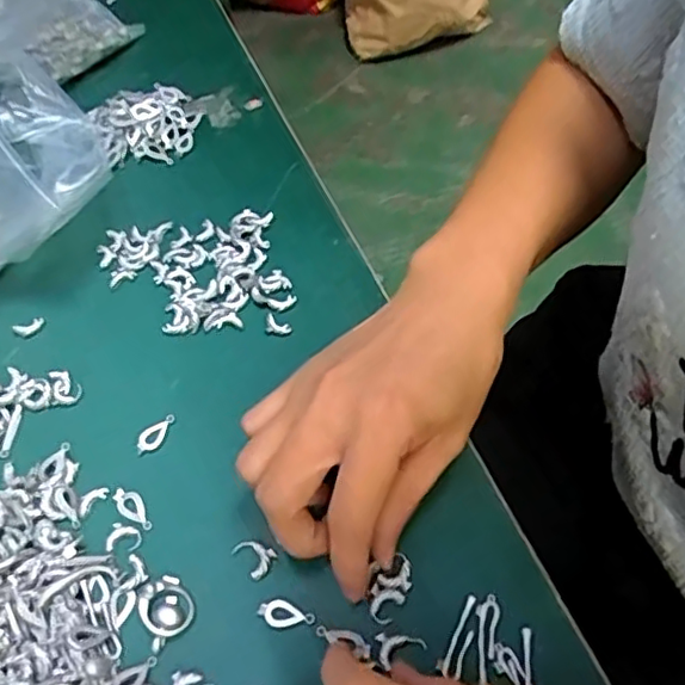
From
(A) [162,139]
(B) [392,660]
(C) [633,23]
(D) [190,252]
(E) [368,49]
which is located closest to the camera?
(B) [392,660]

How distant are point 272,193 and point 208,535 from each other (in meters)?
0.187

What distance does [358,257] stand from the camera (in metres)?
0.360

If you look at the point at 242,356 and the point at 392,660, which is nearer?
the point at 392,660

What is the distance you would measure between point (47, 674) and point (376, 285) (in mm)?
215

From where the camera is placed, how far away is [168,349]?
0.333 meters

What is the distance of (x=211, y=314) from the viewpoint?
1.109 feet

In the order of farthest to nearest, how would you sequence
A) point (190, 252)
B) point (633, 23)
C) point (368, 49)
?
1. point (368, 49)
2. point (190, 252)
3. point (633, 23)

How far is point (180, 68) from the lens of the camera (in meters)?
0.443

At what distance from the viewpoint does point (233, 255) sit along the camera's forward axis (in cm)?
35.8

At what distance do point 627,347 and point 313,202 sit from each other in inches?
6.99

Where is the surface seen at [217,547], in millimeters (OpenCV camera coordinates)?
(-50, 82, 282)

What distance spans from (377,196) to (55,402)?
44.02 inches

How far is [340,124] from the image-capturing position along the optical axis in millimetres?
1526

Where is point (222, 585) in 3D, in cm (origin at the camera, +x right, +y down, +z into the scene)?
(-4.6, 9.4, 27.4)

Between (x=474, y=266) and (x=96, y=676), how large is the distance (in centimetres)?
20.9

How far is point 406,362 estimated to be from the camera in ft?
0.832

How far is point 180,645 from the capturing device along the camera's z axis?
0.262m

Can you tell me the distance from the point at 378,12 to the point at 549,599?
147.5 centimetres

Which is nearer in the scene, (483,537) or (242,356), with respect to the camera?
(483,537)

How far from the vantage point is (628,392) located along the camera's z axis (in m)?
0.298

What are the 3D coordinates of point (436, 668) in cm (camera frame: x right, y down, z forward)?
(3.4, 11.8, 25.6)

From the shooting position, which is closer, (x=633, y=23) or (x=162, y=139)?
(x=633, y=23)
